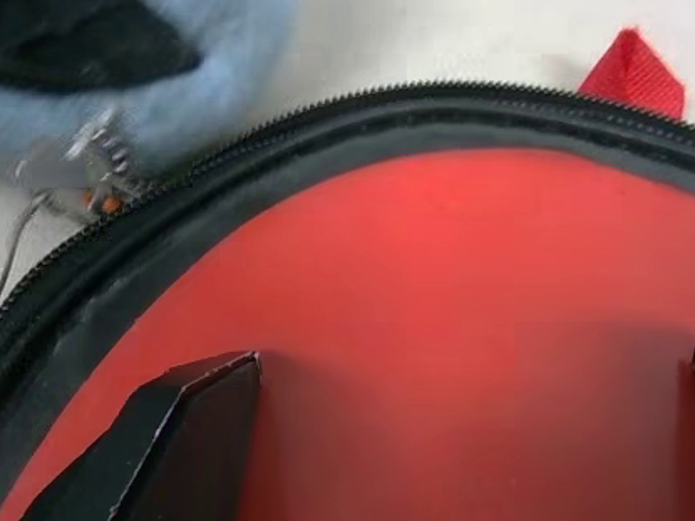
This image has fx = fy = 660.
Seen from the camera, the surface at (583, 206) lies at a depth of 0.11 metres.
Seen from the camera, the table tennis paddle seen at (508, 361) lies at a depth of 0.10 metres.
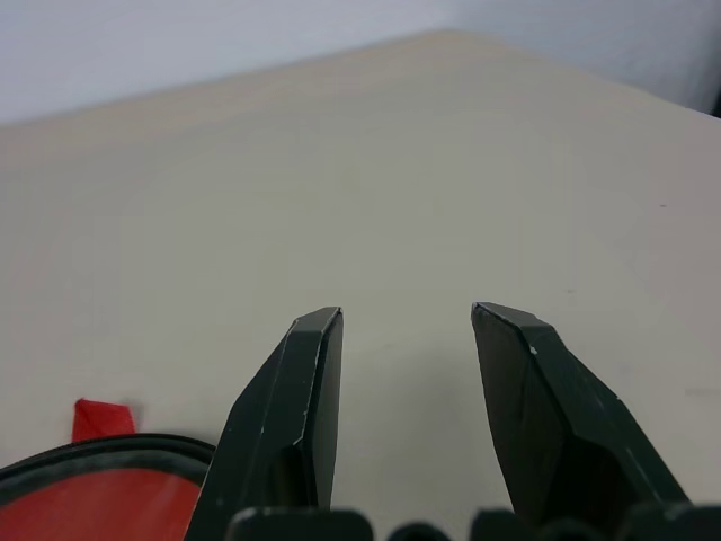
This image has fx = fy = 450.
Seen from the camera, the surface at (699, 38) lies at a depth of 0.88 metres.
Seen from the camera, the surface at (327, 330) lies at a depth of 0.08 metres.
